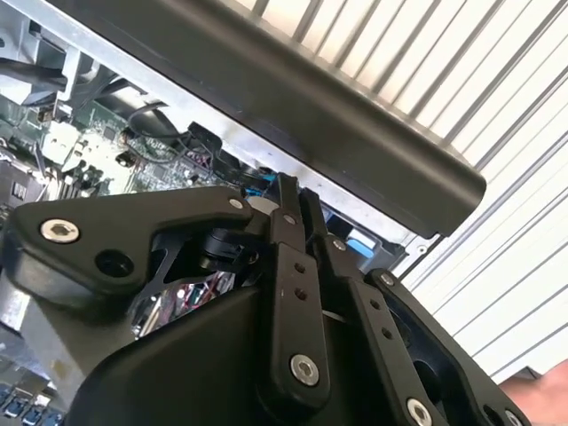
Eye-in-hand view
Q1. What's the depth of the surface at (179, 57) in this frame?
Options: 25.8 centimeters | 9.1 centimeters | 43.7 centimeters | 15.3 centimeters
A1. 15.3 centimeters

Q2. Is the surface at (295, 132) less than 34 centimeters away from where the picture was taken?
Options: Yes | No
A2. Yes

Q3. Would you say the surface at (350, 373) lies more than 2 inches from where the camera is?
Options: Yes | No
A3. Yes

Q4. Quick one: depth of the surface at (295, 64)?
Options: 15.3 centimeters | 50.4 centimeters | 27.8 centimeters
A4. 15.3 centimeters

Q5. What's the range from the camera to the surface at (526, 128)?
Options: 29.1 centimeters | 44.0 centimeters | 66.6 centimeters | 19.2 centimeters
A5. 29.1 centimeters

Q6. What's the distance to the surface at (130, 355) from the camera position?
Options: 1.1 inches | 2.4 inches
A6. 2.4 inches

